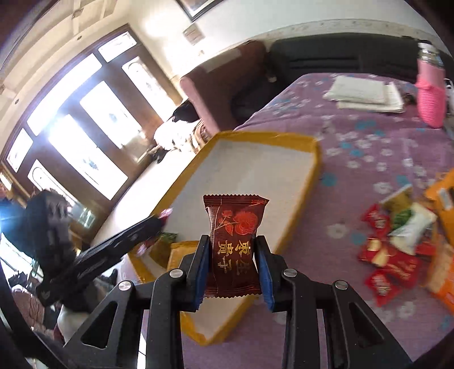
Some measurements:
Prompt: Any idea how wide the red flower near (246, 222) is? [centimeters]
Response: 1.4 cm.

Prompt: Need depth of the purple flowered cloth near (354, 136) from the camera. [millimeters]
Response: 252 mm.

